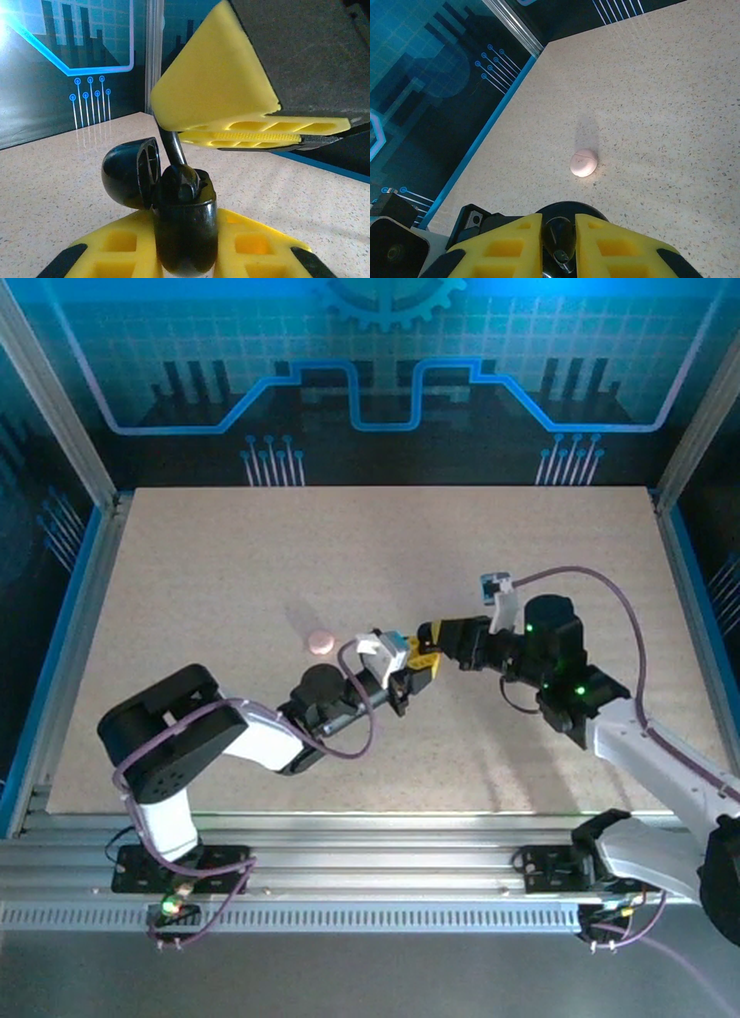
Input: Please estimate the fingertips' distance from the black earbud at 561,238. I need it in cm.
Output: 1.2
